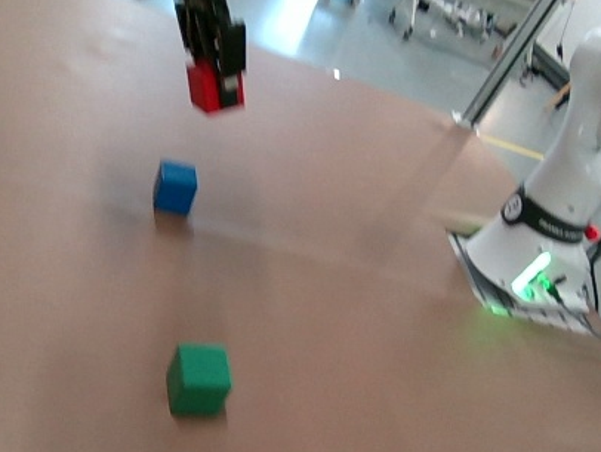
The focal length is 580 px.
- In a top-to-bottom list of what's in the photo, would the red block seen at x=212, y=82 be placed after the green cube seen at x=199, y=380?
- No
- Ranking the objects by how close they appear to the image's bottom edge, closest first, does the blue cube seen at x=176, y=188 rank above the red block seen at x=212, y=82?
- Yes
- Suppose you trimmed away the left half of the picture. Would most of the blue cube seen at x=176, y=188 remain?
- No
